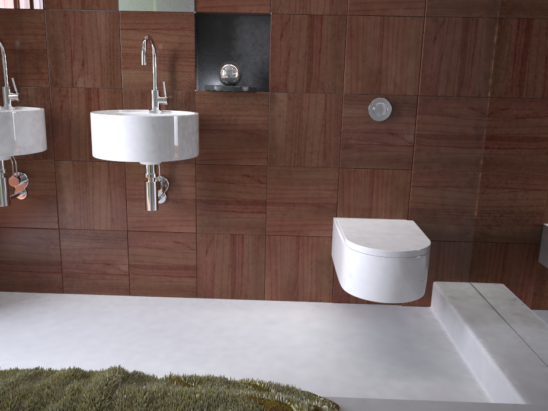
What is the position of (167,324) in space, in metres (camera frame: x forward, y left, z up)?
(2.19, 0.44, -0.50)

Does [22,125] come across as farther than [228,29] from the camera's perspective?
No

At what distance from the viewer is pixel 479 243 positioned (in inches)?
89.9

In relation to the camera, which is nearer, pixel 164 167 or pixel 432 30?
pixel 432 30

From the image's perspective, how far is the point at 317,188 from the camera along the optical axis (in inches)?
91.7

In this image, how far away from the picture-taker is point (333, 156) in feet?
7.53

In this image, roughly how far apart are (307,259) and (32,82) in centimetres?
143

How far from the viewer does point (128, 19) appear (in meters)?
2.18

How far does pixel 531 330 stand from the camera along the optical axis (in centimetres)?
179

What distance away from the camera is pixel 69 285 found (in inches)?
96.9

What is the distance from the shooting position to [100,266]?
244cm

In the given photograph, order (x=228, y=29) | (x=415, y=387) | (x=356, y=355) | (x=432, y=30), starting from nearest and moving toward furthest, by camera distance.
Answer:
(x=415, y=387) < (x=356, y=355) < (x=432, y=30) < (x=228, y=29)

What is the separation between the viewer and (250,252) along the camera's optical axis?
2404mm

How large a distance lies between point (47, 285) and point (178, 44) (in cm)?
127

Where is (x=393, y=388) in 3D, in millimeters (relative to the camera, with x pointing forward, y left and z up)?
(1776, -402, -615)

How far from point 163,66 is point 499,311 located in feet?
5.54

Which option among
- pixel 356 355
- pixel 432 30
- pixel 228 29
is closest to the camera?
pixel 356 355

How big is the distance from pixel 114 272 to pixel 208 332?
23.8 inches

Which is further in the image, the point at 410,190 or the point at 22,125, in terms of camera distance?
the point at 410,190

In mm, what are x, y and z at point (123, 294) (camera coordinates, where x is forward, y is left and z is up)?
(2465, 707, -419)

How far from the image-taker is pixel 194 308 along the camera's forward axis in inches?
92.7

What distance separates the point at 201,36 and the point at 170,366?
4.55 ft

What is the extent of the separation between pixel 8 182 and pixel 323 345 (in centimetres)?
147
